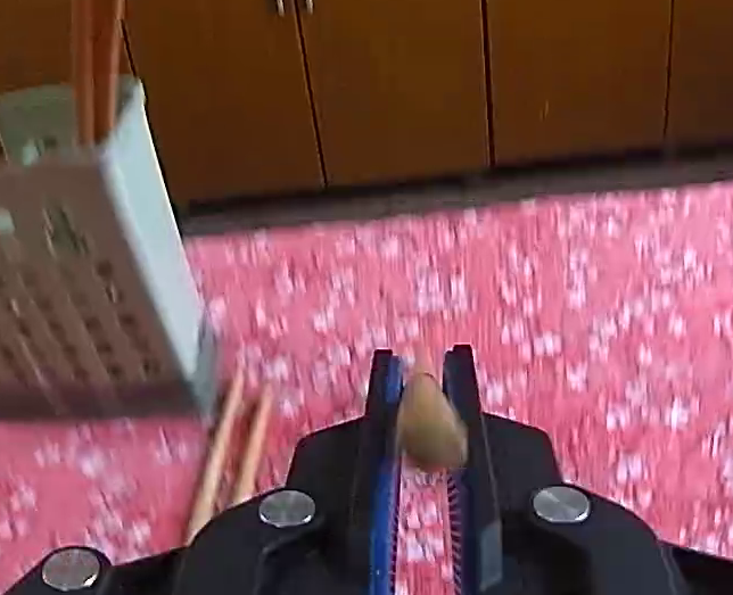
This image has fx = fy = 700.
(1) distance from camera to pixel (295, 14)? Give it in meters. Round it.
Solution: It's 1.37 m away.
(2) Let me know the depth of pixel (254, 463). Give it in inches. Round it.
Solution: About 12 in from the camera.
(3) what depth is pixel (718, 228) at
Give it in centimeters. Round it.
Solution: Estimated at 40 cm.
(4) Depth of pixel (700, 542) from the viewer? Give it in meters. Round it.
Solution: The camera is 0.24 m from pixel (700, 542).
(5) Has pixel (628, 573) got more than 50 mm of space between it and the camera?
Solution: yes
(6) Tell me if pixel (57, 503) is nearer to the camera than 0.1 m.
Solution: no
